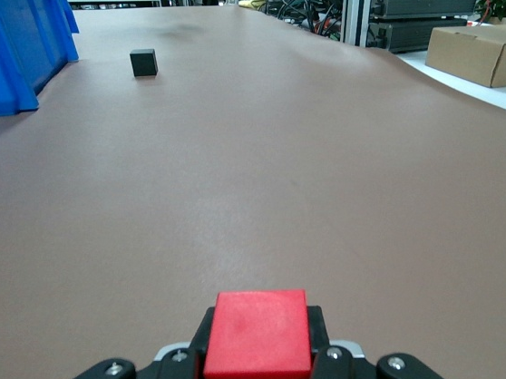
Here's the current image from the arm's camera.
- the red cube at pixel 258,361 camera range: 11 centimetres
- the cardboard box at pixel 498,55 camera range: 53 centimetres
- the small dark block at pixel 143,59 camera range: 55 centimetres
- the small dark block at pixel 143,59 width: 4 centimetres
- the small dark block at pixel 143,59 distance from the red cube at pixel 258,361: 56 centimetres
